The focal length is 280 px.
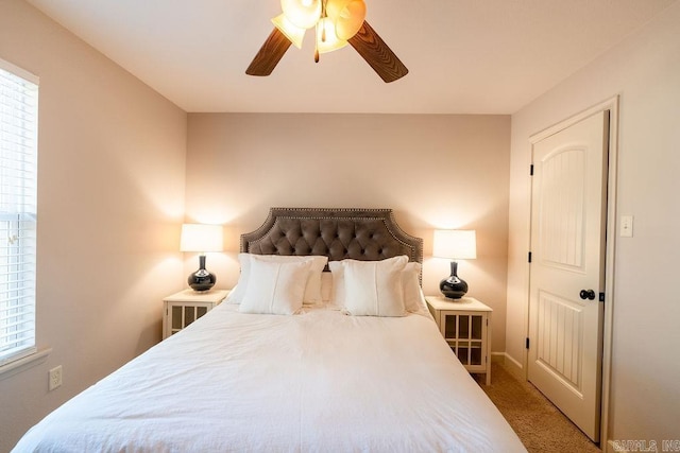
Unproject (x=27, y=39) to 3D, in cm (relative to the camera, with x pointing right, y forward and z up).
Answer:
(-173, 156, 103)

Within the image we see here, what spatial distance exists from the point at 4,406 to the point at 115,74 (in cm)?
220

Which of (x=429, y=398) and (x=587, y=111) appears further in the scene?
(x=587, y=111)

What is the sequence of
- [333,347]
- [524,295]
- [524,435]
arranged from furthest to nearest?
[524,295] > [524,435] > [333,347]

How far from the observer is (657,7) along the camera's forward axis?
1491mm

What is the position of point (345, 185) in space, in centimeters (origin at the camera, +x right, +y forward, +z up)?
(6, 296, 43)

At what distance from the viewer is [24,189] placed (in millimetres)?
1593

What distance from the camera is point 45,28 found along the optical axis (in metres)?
1.65

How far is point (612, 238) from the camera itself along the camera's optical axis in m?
1.78

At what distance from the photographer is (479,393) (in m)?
1.20

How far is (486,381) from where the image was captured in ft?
8.17

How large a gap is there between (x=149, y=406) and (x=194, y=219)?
2295 millimetres

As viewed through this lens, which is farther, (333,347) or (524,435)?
(524,435)

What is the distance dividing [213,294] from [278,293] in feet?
3.24

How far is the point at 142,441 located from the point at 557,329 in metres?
2.68

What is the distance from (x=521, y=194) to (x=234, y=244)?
2.93 meters

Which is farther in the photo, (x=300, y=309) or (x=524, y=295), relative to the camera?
(x=524, y=295)

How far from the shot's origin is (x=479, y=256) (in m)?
2.91

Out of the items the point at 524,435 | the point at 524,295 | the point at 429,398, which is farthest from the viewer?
the point at 524,295

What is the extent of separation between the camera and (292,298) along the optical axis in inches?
86.0

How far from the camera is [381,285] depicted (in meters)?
2.18

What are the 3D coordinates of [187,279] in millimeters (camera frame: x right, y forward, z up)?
(-1593, 2951, -555)

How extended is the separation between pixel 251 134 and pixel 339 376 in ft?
8.42
